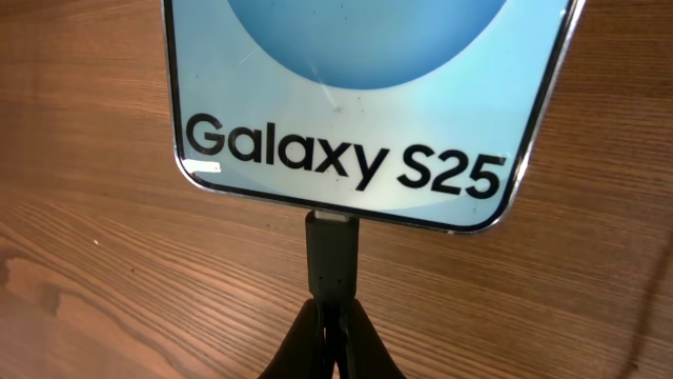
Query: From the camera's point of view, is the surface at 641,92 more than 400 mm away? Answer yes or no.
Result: No
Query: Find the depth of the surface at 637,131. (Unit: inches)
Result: 7.7 in
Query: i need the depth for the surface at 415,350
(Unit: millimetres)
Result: 250 mm
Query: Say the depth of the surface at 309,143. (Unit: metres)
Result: 0.062 m
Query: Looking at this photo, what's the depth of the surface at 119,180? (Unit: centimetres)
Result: 37.8 cm
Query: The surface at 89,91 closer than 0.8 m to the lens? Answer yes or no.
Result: Yes
